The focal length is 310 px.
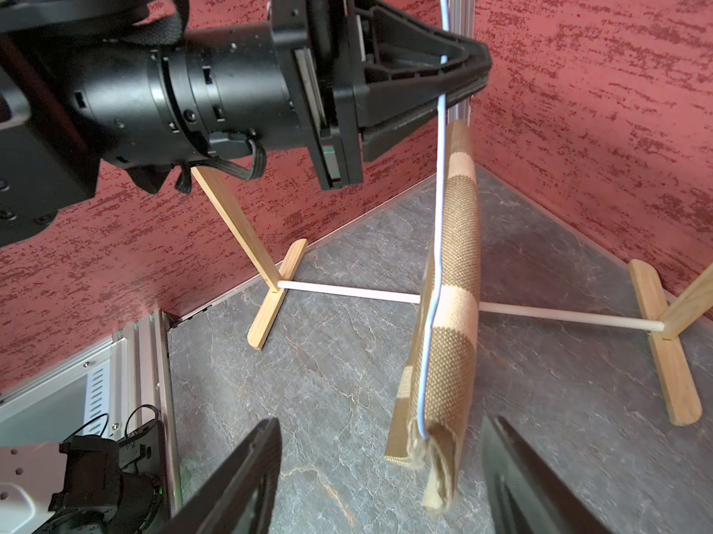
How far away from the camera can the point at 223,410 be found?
0.485 metres

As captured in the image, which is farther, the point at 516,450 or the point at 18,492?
the point at 18,492

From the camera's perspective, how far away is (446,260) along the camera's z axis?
0.660 feet

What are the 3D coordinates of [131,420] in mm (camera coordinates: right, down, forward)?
(-347, 222, 508)

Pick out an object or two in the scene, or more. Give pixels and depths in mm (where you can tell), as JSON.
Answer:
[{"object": "light-blue wire hanger", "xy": [437, 229]}, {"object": "brown-tan plaid scarf", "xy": [456, 257], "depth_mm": 201}]

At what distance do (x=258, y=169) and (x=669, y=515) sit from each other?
49.1 cm

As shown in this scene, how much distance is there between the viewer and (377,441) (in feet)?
1.346

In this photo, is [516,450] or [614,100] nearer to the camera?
[516,450]

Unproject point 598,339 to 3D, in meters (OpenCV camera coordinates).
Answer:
(0.339, 0.095, 0.411)

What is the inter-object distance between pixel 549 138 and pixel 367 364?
47.2 centimetres

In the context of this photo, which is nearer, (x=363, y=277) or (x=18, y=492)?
(x=18, y=492)

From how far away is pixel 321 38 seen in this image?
5.39 inches

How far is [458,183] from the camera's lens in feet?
0.800

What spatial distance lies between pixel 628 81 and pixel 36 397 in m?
1.025

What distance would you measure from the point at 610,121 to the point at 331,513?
0.609 meters

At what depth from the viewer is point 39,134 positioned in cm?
13.8

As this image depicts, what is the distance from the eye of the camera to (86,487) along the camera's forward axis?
334 mm

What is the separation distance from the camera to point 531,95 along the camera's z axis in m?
0.510
